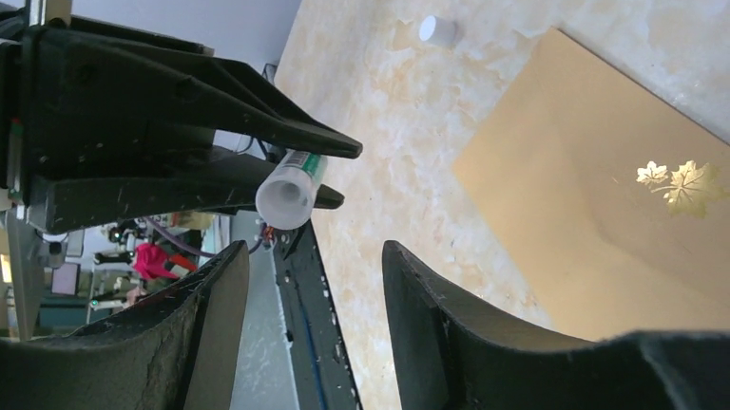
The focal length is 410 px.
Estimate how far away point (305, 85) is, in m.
0.594
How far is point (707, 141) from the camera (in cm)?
16.6
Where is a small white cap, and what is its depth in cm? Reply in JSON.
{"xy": [437, 29], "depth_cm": 30.8}
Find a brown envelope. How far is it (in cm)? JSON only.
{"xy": [607, 222], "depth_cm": 19.6}
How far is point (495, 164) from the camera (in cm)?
26.4
